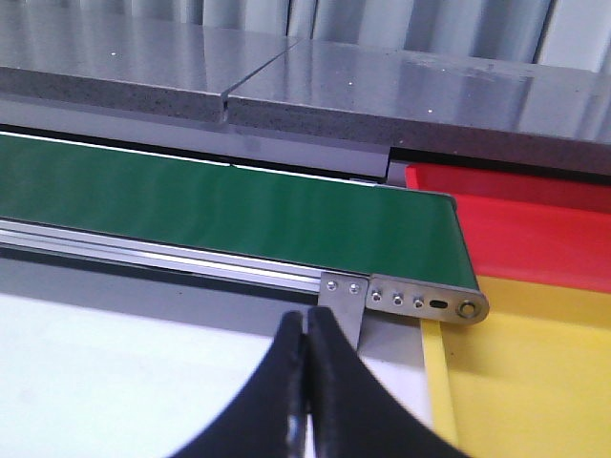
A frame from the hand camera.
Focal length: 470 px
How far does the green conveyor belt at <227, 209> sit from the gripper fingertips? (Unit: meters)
From the fingertips, the distance to the green conveyor belt at <227, 209> comes to 0.283m.
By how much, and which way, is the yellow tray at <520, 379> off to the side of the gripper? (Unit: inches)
The side offset from the fingertips to the yellow tray at <520, 379> works out to 6.0in to the right.
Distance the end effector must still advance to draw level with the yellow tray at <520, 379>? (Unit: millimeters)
Depth-wise, along the approach, the yellow tray at <520, 379> lies in front of the fingers by 181mm.
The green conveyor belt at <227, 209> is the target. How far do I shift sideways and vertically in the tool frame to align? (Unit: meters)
The in-plane displacement from the gripper axis to the green conveyor belt at <227, 209> amounts to 0.067m to the left and 0.059m down.
